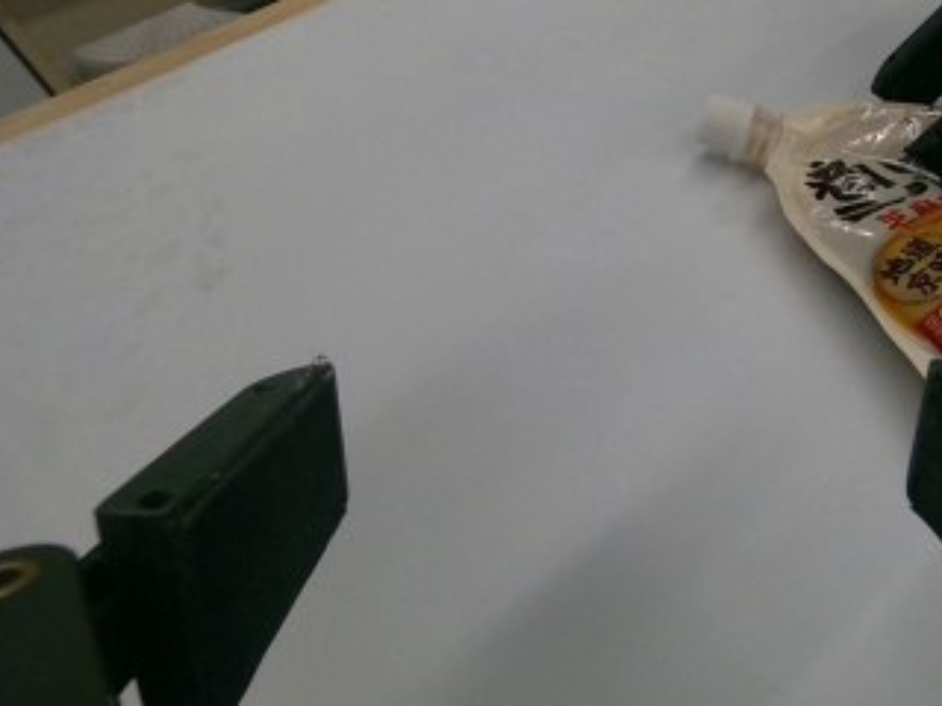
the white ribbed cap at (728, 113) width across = 0.02 m
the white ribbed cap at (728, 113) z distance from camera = 0.22 m
